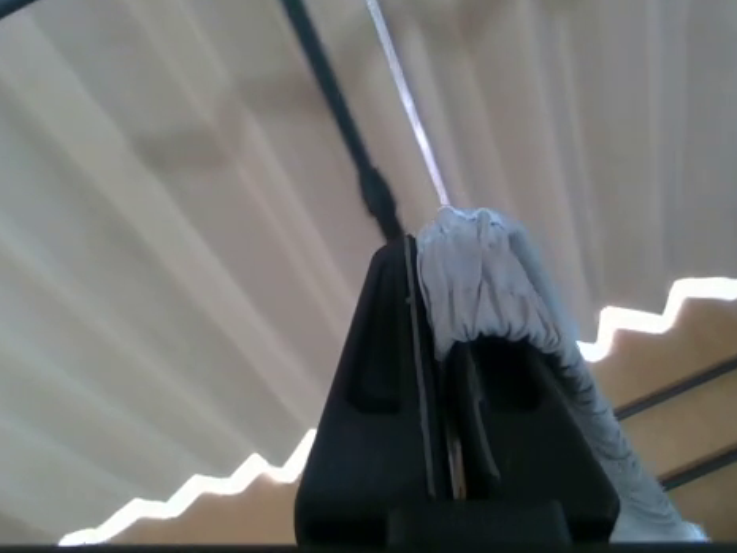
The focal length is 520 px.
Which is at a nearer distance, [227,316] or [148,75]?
[148,75]

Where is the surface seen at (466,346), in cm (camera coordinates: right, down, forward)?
(1.8, 1.3, 9.6)

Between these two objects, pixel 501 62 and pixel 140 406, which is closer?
pixel 501 62

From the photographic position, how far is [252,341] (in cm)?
104.1

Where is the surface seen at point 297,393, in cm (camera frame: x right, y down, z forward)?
(-15.9, 25.5, 117.1)

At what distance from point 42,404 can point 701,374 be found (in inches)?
52.96

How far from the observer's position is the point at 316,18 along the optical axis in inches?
27.32

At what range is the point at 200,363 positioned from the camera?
105.6 cm

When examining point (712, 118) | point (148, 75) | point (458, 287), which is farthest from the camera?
point (712, 118)

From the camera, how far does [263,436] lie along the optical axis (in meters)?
1.245

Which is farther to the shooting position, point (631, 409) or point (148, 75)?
point (631, 409)

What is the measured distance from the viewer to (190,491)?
1353mm

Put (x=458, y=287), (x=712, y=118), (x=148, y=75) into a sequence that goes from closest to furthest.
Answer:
(x=458, y=287), (x=148, y=75), (x=712, y=118)

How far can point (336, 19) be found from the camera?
68.7cm

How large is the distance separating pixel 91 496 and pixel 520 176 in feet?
4.069

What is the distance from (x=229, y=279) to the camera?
90.9cm

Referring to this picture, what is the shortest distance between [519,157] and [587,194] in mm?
167

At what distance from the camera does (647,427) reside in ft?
3.505

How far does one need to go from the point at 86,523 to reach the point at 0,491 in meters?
0.243

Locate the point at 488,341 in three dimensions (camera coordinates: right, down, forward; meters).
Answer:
(0.022, 0.012, 0.098)

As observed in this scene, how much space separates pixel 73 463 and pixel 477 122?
113.0 cm

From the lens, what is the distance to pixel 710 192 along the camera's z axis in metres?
1.021

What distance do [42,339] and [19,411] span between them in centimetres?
22.3
